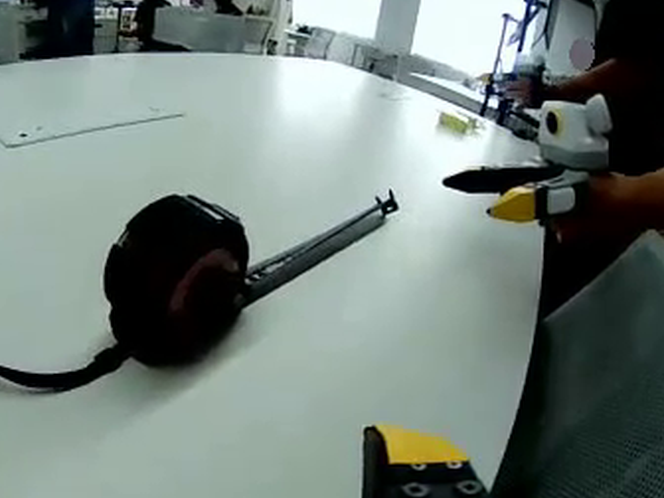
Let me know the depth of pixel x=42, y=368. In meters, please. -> Approximately 0.180 meters.
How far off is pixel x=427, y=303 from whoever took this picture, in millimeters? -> Approximately 356 millimeters.
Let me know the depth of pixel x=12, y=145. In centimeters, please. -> Approximately 37.9 centimeters.
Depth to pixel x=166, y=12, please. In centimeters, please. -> Approximately 176.7 centimeters.
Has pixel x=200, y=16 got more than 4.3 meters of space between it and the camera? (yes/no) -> No.
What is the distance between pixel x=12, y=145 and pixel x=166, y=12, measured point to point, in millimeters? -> Approximately 1808 millimeters.
